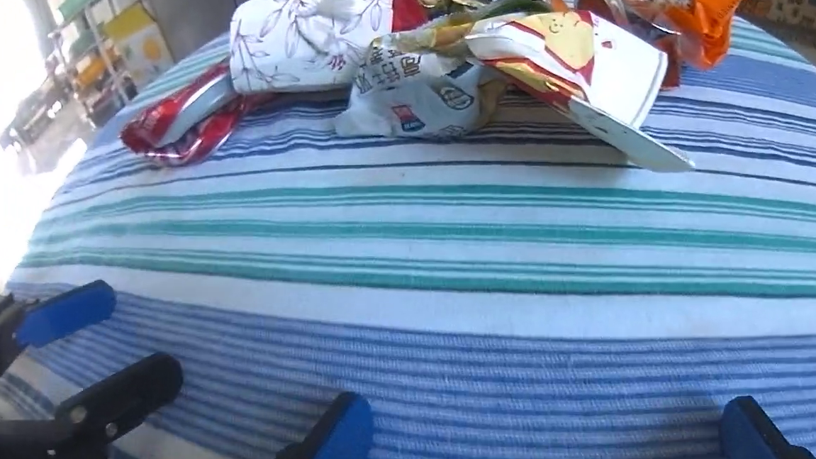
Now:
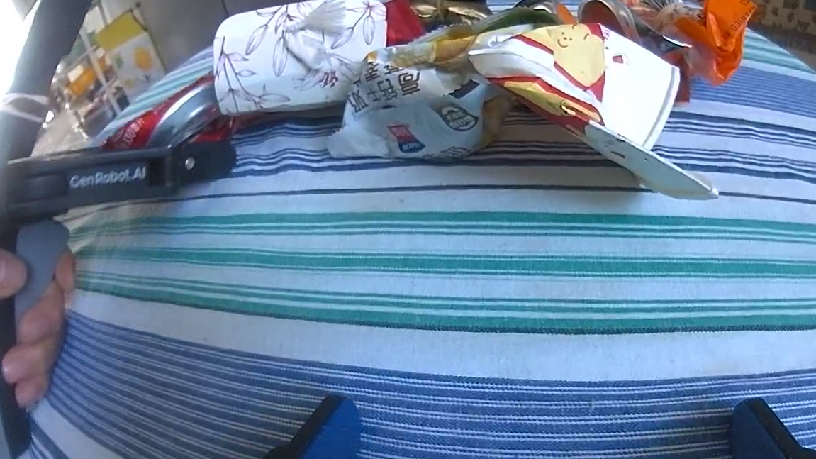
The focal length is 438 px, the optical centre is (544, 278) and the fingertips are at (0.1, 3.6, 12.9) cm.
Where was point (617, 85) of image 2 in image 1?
[605, 68]
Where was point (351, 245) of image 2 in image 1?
[354, 215]
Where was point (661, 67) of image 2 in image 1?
[649, 52]
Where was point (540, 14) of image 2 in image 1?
[535, 3]
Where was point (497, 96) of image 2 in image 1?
[492, 80]
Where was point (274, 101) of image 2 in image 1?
[285, 80]
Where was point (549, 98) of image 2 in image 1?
[536, 77]
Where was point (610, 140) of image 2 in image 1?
[592, 114]
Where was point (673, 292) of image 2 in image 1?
[653, 259]
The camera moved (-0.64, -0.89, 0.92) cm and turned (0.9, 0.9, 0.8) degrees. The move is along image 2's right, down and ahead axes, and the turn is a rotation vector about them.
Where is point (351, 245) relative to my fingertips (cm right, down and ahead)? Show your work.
In image 1: (354, 215)
Lens distortion: too large to triangulate
Depth ~ 14.3 cm
Right of the camera ~ -6.8 cm
Down from the camera ~ -1.2 cm
Offset = (right, down, depth) - fingertips = (-6.8, -1.2, 14.3) - (0.1, 3.6, 12.9) = (-6.9, -4.8, 1.4) cm
Would the fingertips close on that exact spot? no
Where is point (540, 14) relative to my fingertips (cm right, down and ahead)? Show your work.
In image 1: (535, 3)
Lens distortion: too large to triangulate
Depth ~ 14.0 cm
Right of the camera ~ -0.1 cm
Down from the camera ~ -9.7 cm
Offset = (right, down, depth) - fingertips = (-0.1, -9.7, 14.0) - (0.1, 3.6, 12.9) = (-0.2, -13.3, 1.1) cm
Would the fingertips close on that exact spot? no
